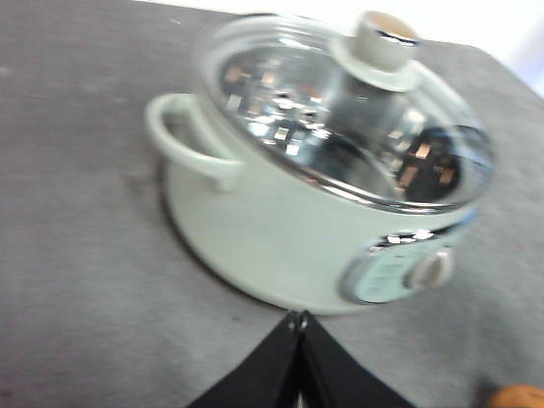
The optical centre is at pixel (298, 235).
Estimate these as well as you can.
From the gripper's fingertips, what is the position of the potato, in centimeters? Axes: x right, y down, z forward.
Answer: (17.6, 9.9, 20.4)
